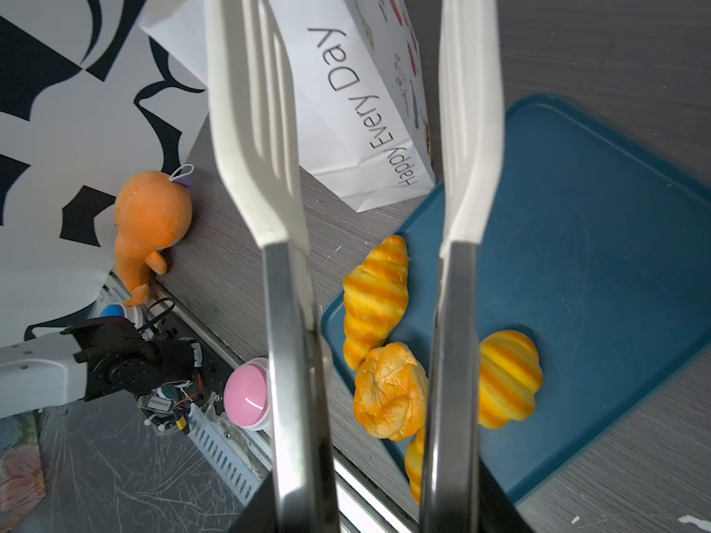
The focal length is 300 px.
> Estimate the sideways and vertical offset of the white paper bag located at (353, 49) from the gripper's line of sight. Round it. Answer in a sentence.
The end effector points straight at the white paper bag located at (353, 49) after shifting 1 cm left and 12 cm up.
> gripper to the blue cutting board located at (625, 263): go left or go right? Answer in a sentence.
To bring the tool in line with the blue cutting board located at (625, 263), nudge it right.
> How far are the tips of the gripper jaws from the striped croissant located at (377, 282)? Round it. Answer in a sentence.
The striped croissant located at (377, 282) lies roughly 23 cm from the fingertips.
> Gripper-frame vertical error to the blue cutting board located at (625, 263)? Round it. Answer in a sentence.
The up/down offset of the blue cutting board located at (625, 263) from the tool axis, in the end effector's frame, is 3 cm down.
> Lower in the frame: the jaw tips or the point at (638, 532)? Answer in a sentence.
In the frame, the point at (638, 532) appears lower than the jaw tips.
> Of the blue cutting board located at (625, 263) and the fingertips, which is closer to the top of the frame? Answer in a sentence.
The blue cutting board located at (625, 263) is closer to the top edge than the fingertips.
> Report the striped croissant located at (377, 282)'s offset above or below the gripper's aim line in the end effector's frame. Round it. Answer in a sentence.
The up/down move of the end effector in its own frame that lines it up with the striped croissant located at (377, 282) is 7 cm down.
